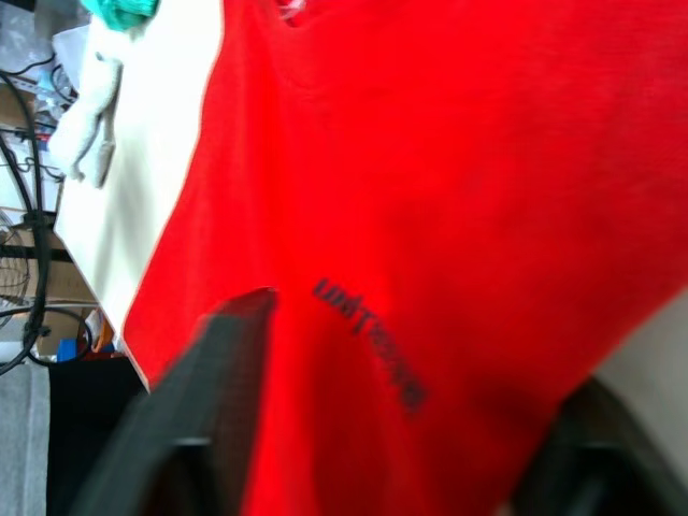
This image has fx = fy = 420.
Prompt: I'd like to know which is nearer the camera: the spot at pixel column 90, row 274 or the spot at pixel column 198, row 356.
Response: the spot at pixel column 198, row 356

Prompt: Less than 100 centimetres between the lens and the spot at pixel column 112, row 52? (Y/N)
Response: Y

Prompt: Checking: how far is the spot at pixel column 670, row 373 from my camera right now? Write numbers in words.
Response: six centimetres

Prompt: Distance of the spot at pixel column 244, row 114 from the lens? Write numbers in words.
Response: sixteen centimetres

